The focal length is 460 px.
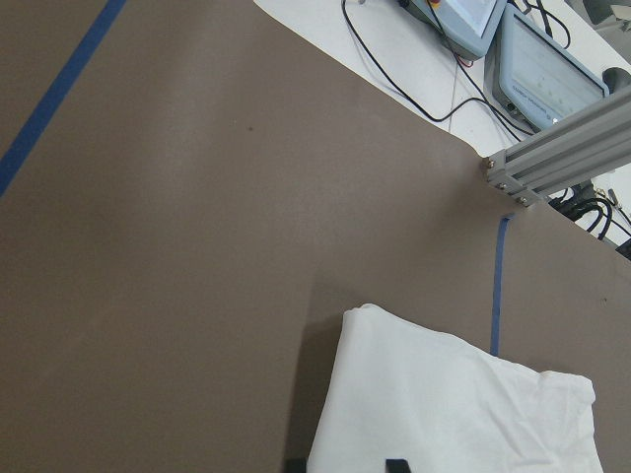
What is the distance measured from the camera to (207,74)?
0.346m

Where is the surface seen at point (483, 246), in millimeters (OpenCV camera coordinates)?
(166, 8, 454)

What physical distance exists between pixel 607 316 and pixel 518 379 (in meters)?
0.196

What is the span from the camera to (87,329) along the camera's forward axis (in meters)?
0.254

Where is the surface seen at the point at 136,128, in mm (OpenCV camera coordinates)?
(-119, -73, 304)

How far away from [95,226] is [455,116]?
0.552 metres

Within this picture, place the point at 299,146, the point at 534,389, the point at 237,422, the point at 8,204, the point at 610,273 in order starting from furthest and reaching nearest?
the point at 610,273
the point at 534,389
the point at 299,146
the point at 237,422
the point at 8,204

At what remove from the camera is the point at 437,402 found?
36.5 centimetres

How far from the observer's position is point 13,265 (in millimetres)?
245

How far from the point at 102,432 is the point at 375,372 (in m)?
0.187

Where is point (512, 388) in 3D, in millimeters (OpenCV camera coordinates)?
(177, 135, 415)

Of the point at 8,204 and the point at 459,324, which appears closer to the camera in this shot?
the point at 8,204

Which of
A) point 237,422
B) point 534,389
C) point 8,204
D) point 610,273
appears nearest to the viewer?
point 8,204

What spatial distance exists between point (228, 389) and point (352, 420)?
0.094 m

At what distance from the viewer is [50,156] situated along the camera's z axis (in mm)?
271

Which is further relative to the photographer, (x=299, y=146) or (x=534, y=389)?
(x=534, y=389)

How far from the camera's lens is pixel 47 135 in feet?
0.899

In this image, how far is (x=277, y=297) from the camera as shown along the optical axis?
0.321 meters

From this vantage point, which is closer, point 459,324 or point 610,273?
point 459,324

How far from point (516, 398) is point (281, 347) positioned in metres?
0.239

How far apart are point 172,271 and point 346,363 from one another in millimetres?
139

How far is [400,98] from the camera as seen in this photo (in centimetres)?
62.4

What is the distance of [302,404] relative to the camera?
0.307m
